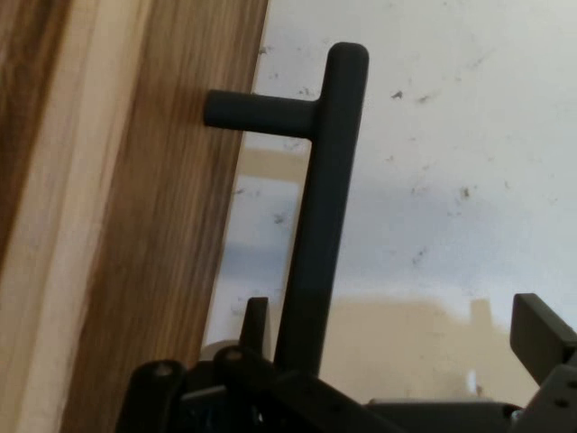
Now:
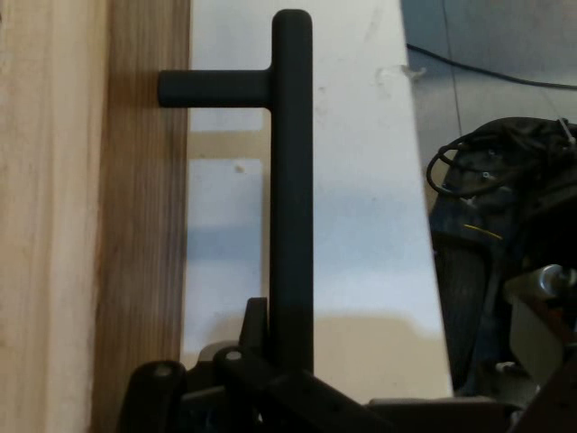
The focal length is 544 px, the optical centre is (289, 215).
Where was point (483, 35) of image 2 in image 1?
out of view
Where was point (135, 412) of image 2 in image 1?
on the gripper
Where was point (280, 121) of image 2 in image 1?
moved
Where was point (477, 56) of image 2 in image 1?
out of view
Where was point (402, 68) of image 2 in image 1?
out of view
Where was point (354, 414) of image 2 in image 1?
on the gripper
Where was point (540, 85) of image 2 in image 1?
out of view
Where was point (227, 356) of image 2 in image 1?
on the gripper
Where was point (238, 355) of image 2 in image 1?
on the gripper
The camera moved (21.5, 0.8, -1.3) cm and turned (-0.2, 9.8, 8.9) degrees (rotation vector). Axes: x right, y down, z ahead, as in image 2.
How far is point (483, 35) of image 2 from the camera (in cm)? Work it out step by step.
Same point in image 1: out of view, so can't triangulate
Depth by eye ≈ 97.0 cm
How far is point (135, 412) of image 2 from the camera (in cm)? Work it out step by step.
Same point in image 1: it moves with the camera, so can't triangulate
Depth by eye ≈ 10.4 cm
